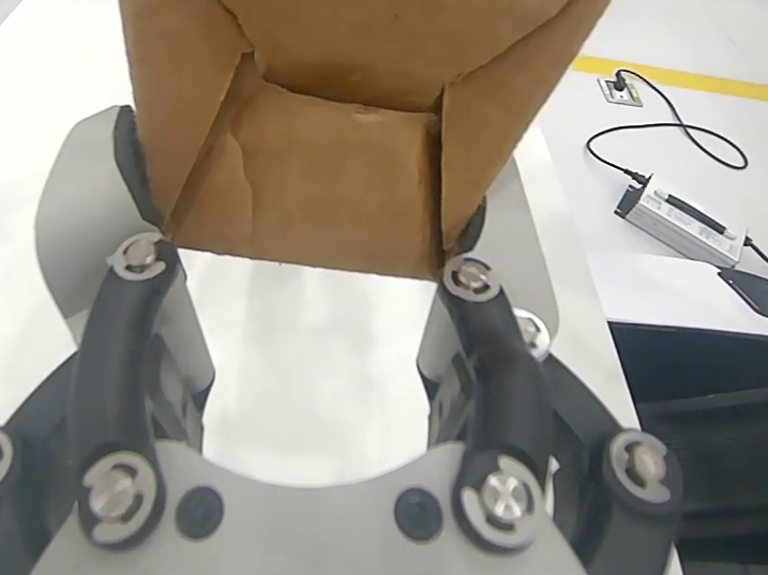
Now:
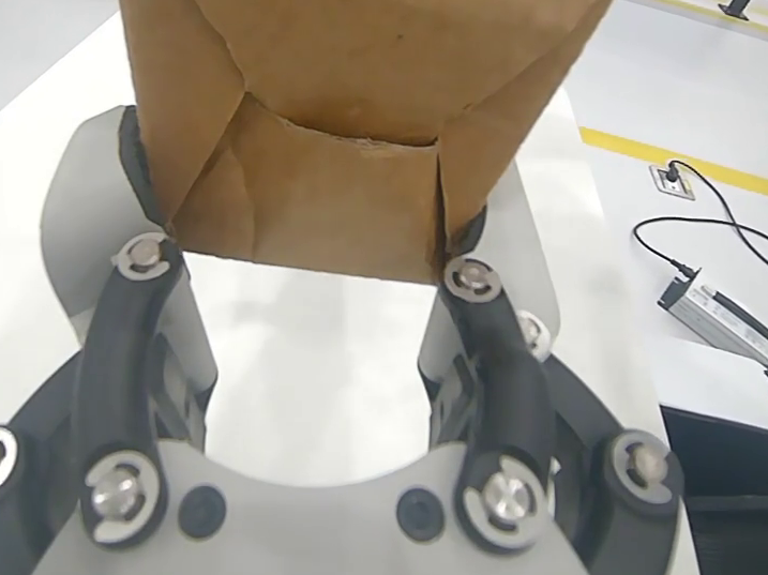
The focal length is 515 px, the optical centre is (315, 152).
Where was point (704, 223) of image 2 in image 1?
[653, 127]
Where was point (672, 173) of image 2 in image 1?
[619, 83]
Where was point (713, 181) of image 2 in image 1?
[659, 85]
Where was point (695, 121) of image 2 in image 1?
[638, 26]
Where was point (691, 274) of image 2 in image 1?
[644, 180]
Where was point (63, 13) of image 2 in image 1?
out of view
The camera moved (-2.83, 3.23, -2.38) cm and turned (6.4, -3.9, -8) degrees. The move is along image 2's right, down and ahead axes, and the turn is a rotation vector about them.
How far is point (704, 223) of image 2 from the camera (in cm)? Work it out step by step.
In image 1: (653, 127)
Lens distortion: too large to triangulate
Estimated depth ≈ 144.6 cm
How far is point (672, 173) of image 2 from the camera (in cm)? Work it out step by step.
In image 1: (619, 83)
Lens distortion: too large to triangulate
Estimated depth ≈ 159.8 cm
